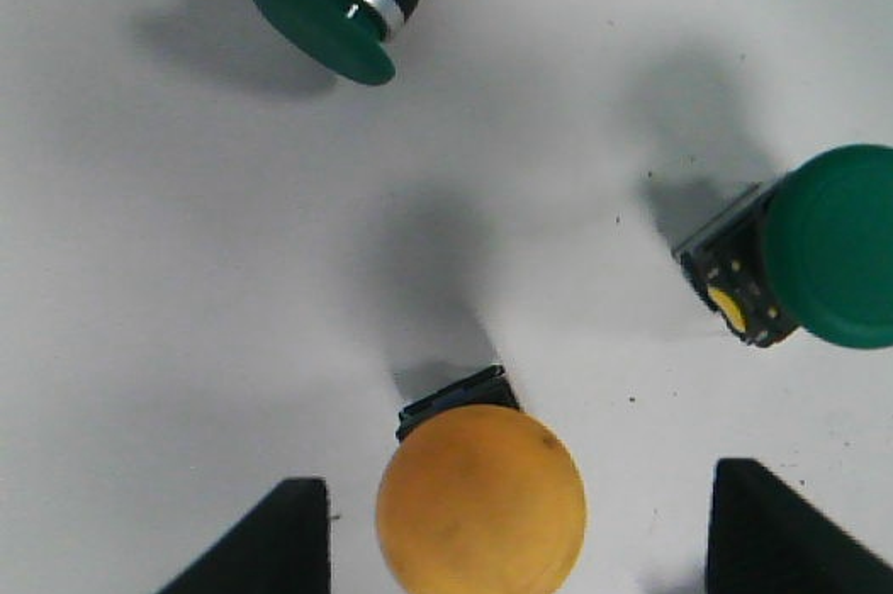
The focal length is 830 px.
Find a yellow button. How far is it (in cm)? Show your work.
Position in the image: (481, 498)
Endpoints: (388, 467), (574, 560)
Size in the image = √((574 - 388)² + (560 - 467)²) = 208 px
Physical size ≈ 3.8 cm
Distance from the camera = focal length · physical size / size in the image = 830 · 3.8 / 208 = 15.2 cm
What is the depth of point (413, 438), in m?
0.155
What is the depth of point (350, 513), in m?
0.229
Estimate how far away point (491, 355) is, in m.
0.230
